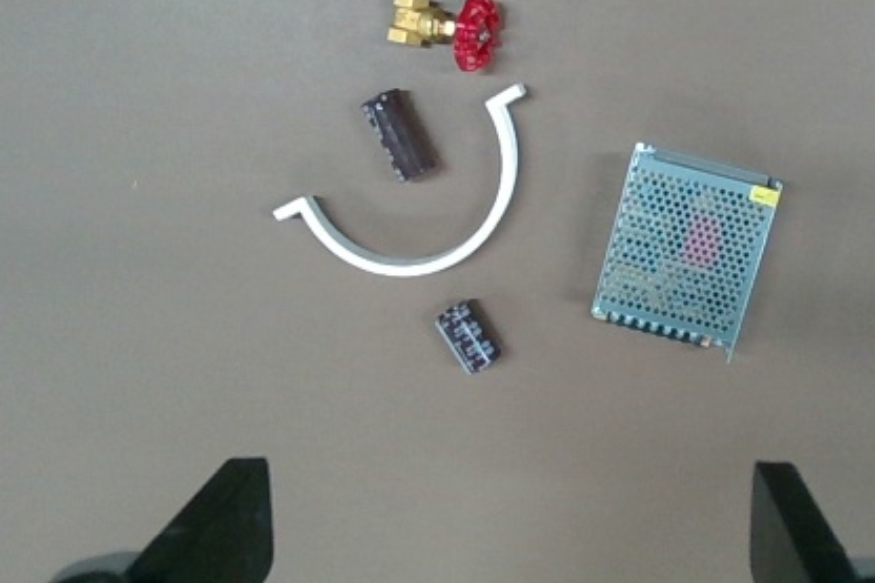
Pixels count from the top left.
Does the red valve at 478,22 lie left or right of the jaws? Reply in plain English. To line up with the red valve at 478,22, the gripper must shift left.
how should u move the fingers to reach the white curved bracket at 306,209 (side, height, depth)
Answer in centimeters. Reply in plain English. From the current fingertip position, the white curved bracket at 306,209 is reached by moving 17.1cm to the left, 1.8cm up and 41.4cm forward.
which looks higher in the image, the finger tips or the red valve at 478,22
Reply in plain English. The red valve at 478,22 is higher in the image.
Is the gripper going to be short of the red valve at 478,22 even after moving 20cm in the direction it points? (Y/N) Y
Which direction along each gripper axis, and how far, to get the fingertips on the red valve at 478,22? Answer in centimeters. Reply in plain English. In the end effector's own frame, reaching the red valve at 478,22 takes a move of 4.5cm to the left, 14.4cm up and 38.1cm forward.
